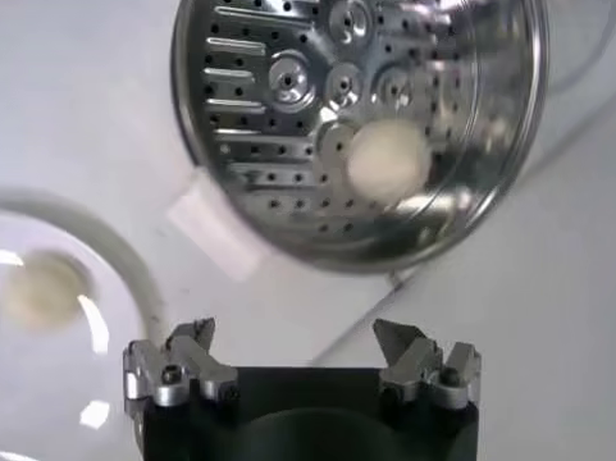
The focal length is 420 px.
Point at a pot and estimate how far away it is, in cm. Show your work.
Position in the image: (247, 67)
Edge pixels: (182, 132), (534, 132)
Apparent span = 534 - 182 = 352 px
True span ~ 28.5 cm
Distance from the camera = focal length * true span / apparent span = 420 * 28.5 / 352 = 34.0 cm
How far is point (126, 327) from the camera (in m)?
0.478
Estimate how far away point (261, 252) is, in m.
0.322
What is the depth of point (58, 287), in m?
0.454
